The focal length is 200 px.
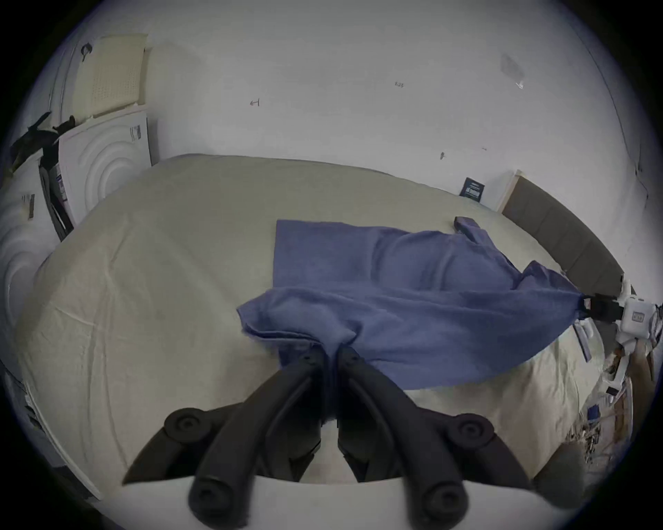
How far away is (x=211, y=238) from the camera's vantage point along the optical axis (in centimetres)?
29.6

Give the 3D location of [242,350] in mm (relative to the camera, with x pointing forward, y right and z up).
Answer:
(182, -95, -90)

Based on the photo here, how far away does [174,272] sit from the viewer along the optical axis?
23.2cm

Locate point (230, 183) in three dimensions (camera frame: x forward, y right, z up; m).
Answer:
(0.486, -0.295, 0.239)

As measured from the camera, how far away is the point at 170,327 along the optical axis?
17.5 centimetres

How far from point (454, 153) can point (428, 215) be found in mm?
646

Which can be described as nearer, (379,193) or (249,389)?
(249,389)

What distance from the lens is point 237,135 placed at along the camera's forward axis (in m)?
0.753

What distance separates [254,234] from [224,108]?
87.1 centimetres

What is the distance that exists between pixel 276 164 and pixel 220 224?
0.509 metres

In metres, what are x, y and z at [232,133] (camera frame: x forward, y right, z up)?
(0.740, -0.493, 0.657)

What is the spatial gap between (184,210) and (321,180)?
1.396 ft

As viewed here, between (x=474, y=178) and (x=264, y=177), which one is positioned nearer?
(x=264, y=177)

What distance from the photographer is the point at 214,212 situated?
0.360 meters

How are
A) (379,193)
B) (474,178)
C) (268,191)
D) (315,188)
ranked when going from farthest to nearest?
(474,178)
(379,193)
(315,188)
(268,191)

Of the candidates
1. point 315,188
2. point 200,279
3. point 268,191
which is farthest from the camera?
point 315,188

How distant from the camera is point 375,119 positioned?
2.419 feet

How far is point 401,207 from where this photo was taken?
55.0cm

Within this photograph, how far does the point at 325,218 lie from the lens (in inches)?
16.00

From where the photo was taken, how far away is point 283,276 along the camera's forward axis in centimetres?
25.8

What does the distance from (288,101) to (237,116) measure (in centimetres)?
25.5

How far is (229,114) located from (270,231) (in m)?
0.845

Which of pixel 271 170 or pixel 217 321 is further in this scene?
pixel 271 170
